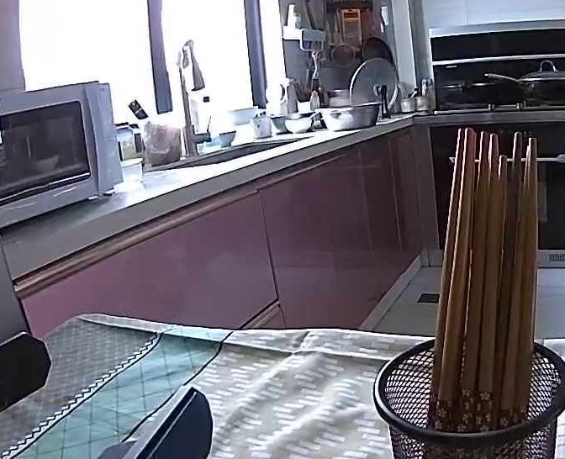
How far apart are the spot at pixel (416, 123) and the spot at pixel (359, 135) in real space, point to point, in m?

0.68 meters

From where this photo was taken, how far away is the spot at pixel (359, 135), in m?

1.87 meters

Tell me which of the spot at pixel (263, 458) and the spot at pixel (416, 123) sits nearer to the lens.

The spot at pixel (263, 458)

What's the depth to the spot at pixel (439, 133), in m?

2.38 meters

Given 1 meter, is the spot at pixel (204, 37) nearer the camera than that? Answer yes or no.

No

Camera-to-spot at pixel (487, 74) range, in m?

2.41 meters

